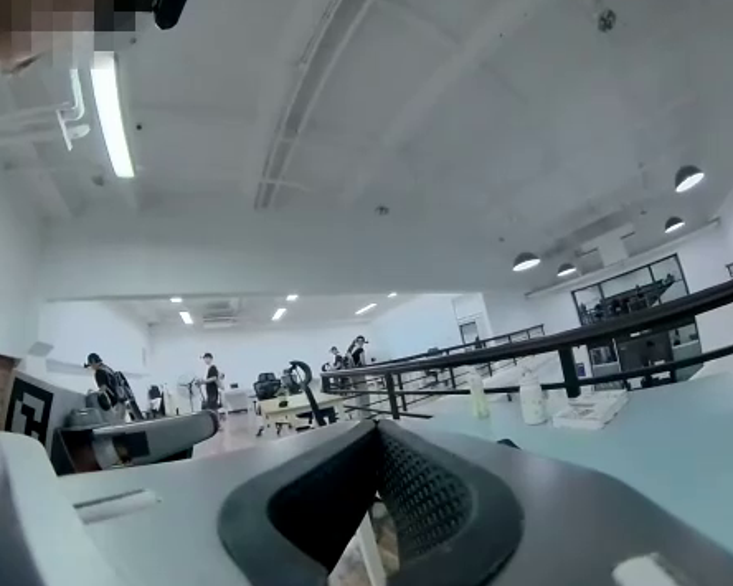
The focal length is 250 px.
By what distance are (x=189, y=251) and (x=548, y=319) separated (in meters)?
8.518

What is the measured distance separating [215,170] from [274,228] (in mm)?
1102

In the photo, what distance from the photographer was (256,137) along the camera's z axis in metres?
2.262

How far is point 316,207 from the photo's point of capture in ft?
12.268

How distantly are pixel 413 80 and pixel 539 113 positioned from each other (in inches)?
72.92

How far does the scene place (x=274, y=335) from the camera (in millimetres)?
6403

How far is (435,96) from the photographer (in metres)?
2.255

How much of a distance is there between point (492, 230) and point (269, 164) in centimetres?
480.9

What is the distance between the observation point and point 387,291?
4.162 m

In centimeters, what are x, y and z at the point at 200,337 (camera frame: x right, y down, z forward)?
(-428.6, 114.0, 576.6)

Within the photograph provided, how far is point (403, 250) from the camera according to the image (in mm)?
4465

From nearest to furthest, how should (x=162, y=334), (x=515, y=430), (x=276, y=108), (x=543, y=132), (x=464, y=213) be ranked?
(x=515, y=430)
(x=276, y=108)
(x=543, y=132)
(x=464, y=213)
(x=162, y=334)

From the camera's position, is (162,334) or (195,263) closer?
(195,263)

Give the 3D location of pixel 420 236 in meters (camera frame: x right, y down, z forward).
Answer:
(1.042, -1.099, 4.727)

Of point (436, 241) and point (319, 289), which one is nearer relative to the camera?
point (319, 289)

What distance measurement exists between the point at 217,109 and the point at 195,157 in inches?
27.17

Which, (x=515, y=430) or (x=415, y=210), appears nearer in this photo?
(x=515, y=430)

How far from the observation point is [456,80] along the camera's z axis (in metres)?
2.086

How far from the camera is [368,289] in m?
3.996

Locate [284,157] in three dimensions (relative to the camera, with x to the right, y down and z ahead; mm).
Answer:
(-968, -1584, 2658)

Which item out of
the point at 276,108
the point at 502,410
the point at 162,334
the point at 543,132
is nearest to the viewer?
the point at 502,410

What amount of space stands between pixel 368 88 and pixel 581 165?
3959 millimetres

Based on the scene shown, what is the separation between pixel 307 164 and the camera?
2.993 metres
